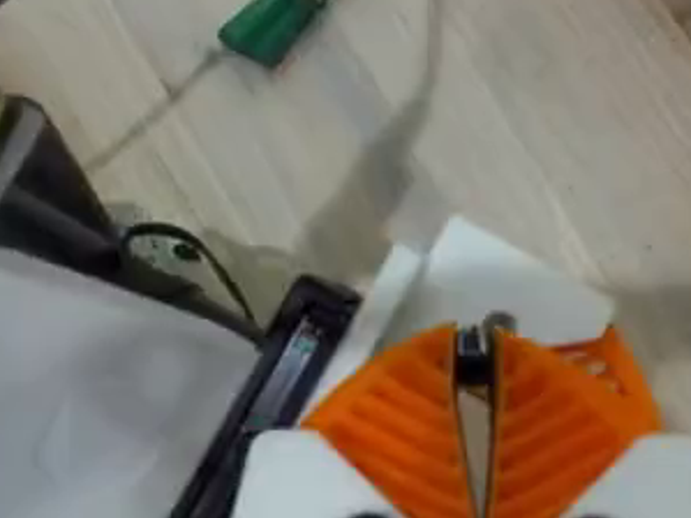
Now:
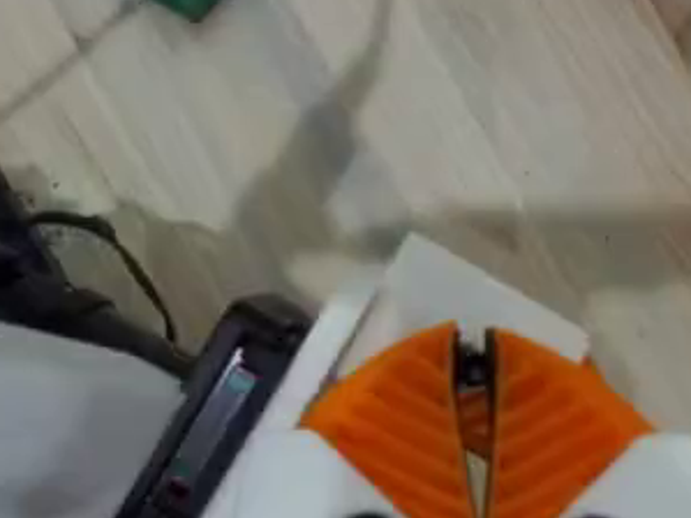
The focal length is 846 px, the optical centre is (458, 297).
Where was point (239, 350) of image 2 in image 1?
[305, 316]
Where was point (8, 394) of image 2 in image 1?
[122, 336]
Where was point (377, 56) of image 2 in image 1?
[431, 90]
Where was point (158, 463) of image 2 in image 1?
[241, 409]
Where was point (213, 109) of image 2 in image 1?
[286, 144]
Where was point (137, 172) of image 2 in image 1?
[220, 202]
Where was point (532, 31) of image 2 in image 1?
[570, 60]
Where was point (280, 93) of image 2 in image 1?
[345, 127]
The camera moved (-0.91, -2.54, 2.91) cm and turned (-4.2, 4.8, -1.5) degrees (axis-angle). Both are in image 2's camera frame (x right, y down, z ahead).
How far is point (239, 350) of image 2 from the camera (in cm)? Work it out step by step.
Same point in image 1: (305, 316)
Lens distortion: small
With the camera's turn undone = (305, 316) rotated by (4.2, -4.8, 1.5) degrees = (231, 249)
Shift in y = 249 - 350 = -101 px
Pixels from centre = 249 - 297 = -48 px
Depth = (focal length × move down - pixels from centre × move ahead) / shift = (846 × (-2.54) - (-48) × 2.91) / (-101) = (-2148.84 - (-139.68)) / (-101) = -2009.16 / (-101) = 19.9 cm
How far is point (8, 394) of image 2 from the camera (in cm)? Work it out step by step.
Same point in image 1: (122, 336)
Lens distortion: small
With the camera's turn undone = (122, 336) rotated by (4.2, -4.8, 1.5) degrees = (37, 264)
Shift in y = 264 - 394 = -130 px
Pixels from centre = 264 - 297 = -33 px
Depth = (focal length × move down - pixels from centre × move ahead) / shift = (846 × (-2.54) - (-33) × 2.91) / (-130) = (-2148.84 - (-96.03)) / (-130) = -2052.81 / (-130) = 15.8 cm
